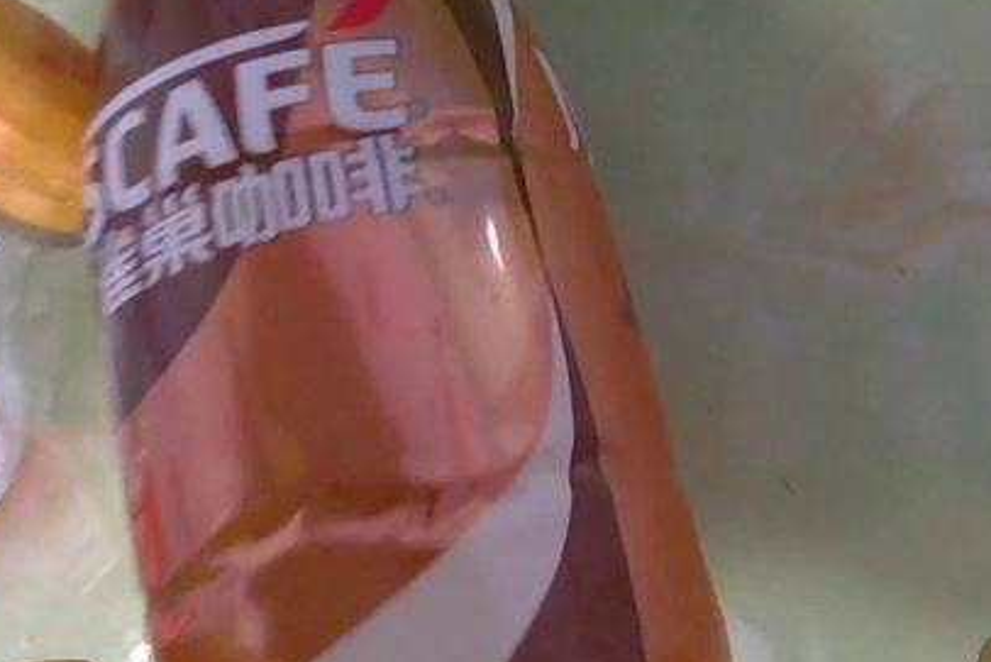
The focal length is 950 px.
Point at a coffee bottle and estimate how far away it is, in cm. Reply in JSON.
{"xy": [391, 396], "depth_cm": 7.9}
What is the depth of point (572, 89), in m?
0.137
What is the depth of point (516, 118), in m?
0.094
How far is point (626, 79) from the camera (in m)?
0.135
